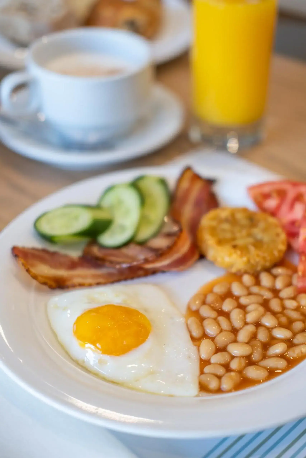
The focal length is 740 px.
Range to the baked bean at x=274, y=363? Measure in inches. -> 16.3 inches
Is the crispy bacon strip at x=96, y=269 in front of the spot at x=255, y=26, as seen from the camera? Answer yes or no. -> Yes
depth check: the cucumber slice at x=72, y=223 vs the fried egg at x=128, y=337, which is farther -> The cucumber slice
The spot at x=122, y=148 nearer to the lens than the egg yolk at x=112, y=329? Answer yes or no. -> No
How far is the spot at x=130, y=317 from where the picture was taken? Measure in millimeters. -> 429 millimeters
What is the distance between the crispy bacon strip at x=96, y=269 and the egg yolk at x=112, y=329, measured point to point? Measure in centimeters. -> 6.4 centimeters
